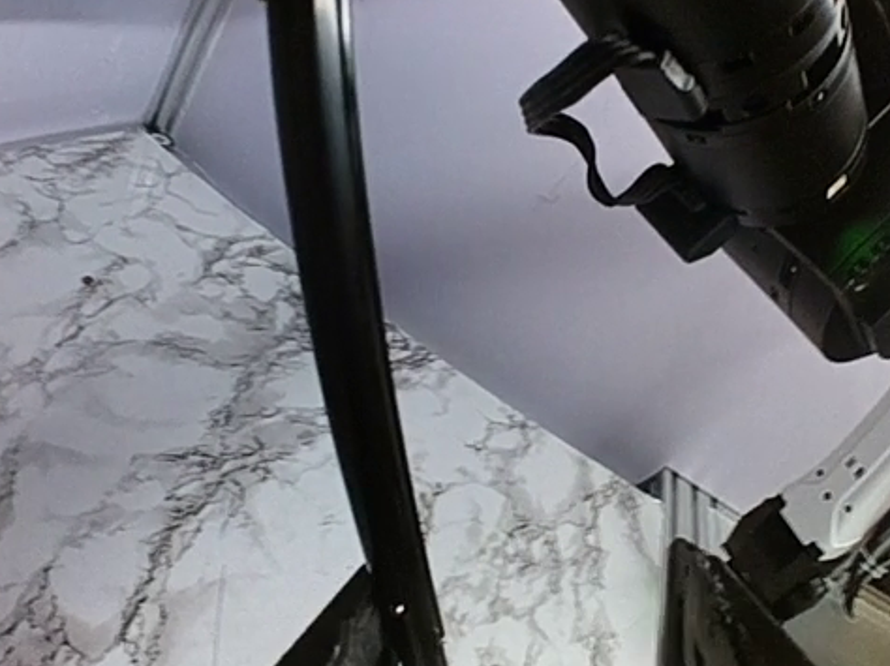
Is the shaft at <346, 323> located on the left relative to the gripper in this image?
Yep

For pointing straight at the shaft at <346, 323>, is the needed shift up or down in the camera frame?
up

